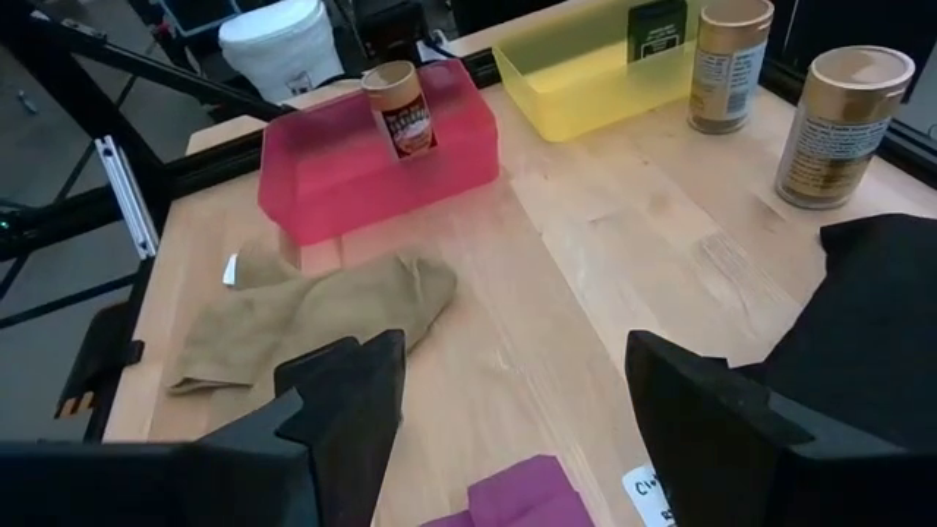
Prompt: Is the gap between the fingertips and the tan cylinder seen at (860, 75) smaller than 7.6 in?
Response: Nope.

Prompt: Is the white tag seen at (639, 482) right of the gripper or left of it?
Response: Right, no doubt.

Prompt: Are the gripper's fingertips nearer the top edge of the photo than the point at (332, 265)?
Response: Nope.

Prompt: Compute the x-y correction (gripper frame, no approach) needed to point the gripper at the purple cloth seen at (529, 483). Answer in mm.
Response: Go 23 mm to the right and 165 mm down.

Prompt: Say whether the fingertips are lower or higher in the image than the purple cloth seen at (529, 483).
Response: In the image, the fingertips appear higher than the purple cloth seen at (529, 483).

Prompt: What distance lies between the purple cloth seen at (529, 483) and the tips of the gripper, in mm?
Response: 208 mm from the fingertips.

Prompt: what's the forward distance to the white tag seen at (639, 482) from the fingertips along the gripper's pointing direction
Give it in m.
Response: The white tag seen at (639, 482): 0.128 m.

